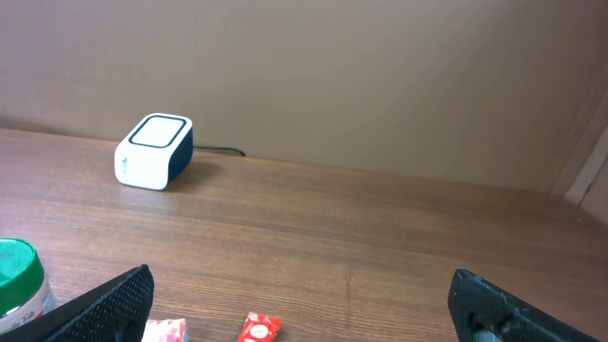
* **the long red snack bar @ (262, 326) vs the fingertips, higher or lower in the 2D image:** Lower
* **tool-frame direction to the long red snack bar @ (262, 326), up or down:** Down
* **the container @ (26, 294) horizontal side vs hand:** Left
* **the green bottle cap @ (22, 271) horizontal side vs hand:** Left
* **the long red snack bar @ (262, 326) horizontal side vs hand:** Left
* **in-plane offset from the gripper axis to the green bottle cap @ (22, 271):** 0.195 m left and 0.081 m down
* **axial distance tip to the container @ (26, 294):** 0.086 m
